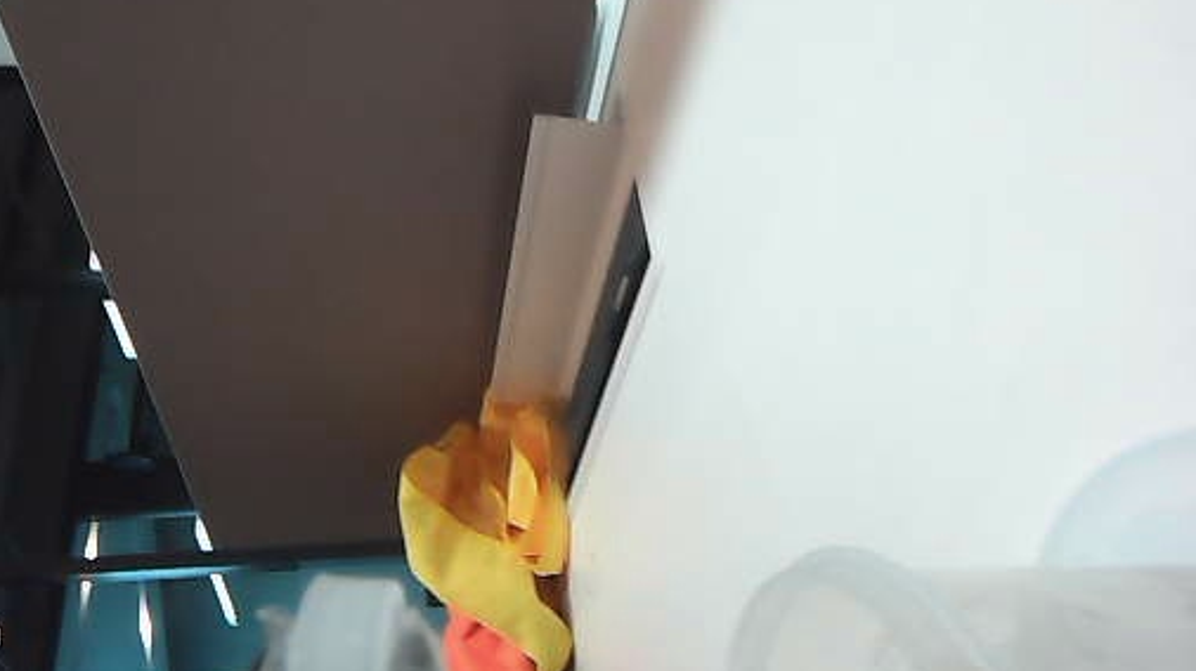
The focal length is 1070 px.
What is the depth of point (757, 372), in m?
0.426
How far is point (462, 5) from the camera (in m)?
0.584
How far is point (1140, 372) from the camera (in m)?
0.212
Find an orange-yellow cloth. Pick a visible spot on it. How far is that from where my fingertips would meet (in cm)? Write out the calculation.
Where the fingertips would meet: pixel (352, 646), depth ≈ 9.6 cm
Orange-yellow cloth: pixel (478, 492), depth ≈ 92.7 cm
Forward = object depth − fingertip depth = 92.7 − 9.6 = 83.1 cm
Right of the fingertips ≈ 3.1 cm
Down from the fingertips ≈ 19.1 cm
Total distance = √(forward² + right² + down²) = √(83.1² + 3.1² + 19.1²) = 85.3 cm
